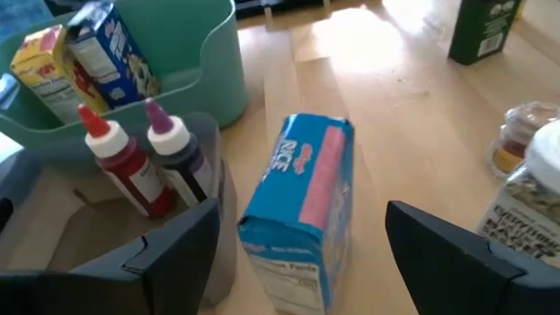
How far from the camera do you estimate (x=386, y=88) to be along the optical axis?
0.366 m

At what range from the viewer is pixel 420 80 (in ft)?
1.203

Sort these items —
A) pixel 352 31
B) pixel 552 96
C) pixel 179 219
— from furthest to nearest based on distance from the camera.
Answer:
1. pixel 352 31
2. pixel 552 96
3. pixel 179 219

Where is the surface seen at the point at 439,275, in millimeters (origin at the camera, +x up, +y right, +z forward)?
(-30, 40, 77)

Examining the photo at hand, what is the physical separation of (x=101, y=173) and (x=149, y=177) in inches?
2.67

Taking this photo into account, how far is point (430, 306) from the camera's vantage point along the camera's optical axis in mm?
82

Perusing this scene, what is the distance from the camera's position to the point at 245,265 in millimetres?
248

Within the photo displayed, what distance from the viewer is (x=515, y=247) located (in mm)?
186

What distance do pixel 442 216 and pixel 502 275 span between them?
209mm

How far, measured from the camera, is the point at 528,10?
42.8cm

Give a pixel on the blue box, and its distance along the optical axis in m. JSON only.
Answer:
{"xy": [301, 213], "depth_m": 0.125}

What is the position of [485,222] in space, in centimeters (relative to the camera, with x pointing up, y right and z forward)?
(-4.1, 13.0, 19.6)

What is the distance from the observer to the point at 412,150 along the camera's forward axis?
0.976 feet

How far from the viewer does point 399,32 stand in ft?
1.470

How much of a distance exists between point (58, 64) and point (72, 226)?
165mm

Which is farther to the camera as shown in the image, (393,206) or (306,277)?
(306,277)

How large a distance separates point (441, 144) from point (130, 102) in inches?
13.94

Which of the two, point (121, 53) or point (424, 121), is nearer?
point (424, 121)
